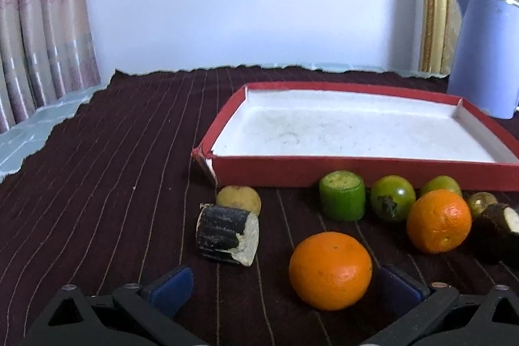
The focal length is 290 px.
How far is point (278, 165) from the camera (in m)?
0.21
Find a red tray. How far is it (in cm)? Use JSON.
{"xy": [366, 173], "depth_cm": 21.1}
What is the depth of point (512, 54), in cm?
35.0
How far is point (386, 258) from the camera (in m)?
0.17
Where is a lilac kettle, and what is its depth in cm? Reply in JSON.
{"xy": [496, 57], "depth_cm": 36.4}
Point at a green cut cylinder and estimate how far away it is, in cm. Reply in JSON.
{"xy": [341, 201], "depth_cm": 19.4}
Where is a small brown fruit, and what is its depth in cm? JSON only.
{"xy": [239, 199], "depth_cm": 18.9}
